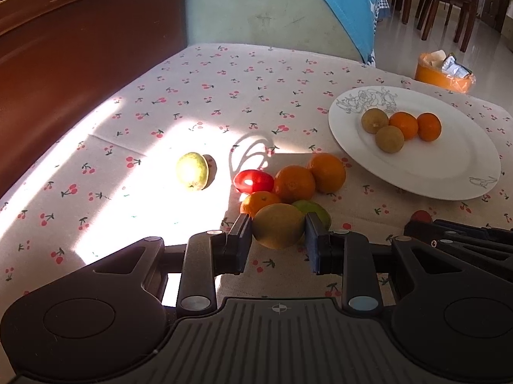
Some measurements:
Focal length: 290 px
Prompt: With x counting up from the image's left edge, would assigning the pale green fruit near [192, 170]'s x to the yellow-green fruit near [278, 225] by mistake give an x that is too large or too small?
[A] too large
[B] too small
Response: B

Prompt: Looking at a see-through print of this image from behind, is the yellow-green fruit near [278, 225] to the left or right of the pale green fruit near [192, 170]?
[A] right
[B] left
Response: B

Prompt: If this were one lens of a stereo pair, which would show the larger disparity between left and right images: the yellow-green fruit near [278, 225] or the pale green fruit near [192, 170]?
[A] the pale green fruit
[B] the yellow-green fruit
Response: B

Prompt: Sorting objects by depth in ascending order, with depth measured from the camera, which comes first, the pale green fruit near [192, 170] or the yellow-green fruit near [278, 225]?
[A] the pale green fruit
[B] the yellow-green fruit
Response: B

